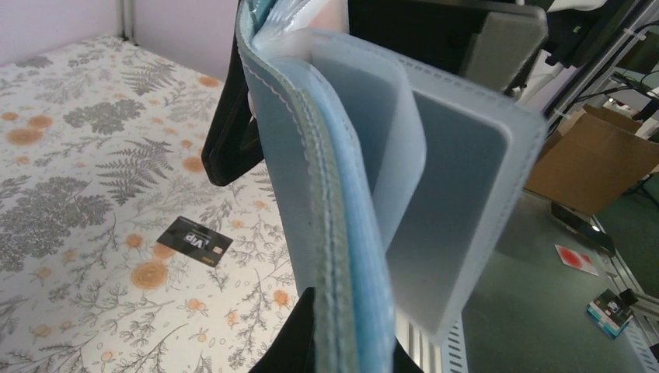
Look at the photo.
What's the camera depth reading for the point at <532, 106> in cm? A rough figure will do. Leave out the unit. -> 77
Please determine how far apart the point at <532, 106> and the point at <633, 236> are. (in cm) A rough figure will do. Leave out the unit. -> 267
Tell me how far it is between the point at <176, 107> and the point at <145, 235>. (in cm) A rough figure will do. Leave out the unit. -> 32
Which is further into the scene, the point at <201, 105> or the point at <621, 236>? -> point at <621, 236>
